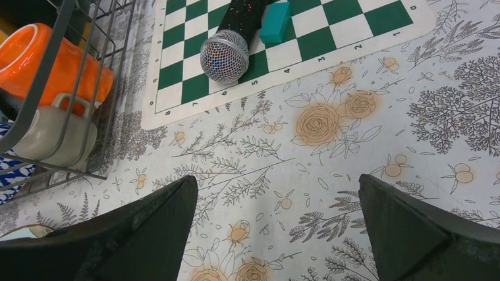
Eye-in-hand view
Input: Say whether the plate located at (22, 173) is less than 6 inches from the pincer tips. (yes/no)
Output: No.
